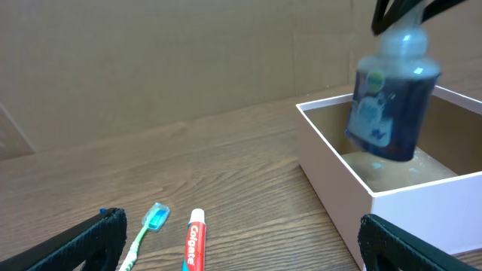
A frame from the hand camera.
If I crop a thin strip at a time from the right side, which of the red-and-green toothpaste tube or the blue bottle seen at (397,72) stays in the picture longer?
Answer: the red-and-green toothpaste tube
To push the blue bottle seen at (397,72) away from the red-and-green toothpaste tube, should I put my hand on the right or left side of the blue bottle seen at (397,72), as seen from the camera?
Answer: left
